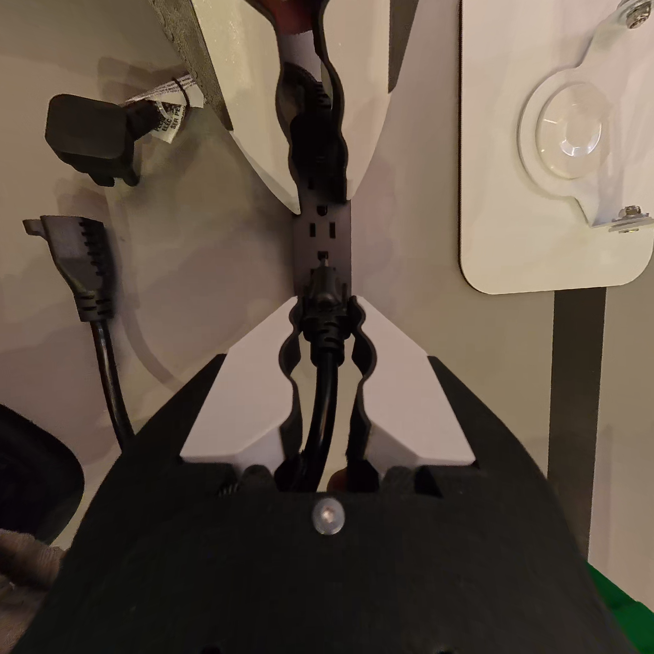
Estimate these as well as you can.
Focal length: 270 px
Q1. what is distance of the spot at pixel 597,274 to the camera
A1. Roughly 22.5 cm.

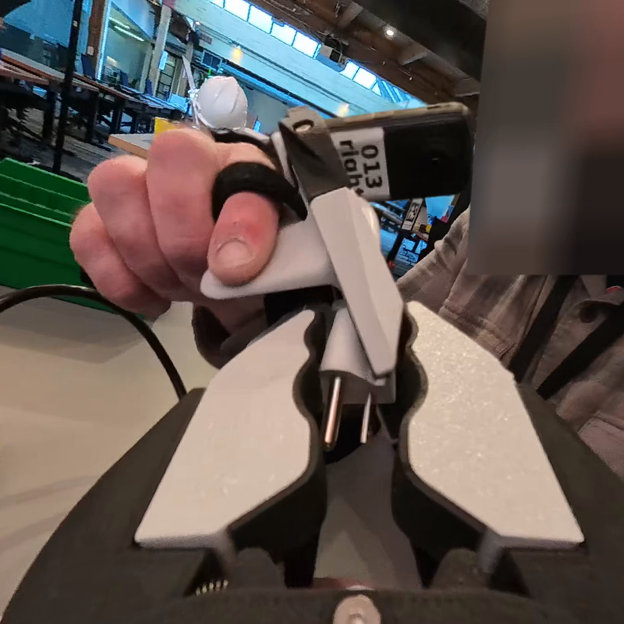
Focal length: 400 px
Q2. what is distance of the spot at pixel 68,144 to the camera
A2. Roughly 553.2 cm.

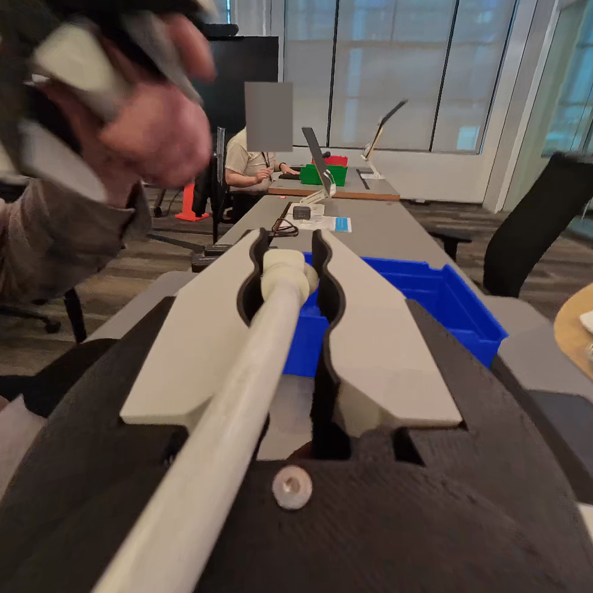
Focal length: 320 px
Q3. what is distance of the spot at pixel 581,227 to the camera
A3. Roughly 395.7 cm.

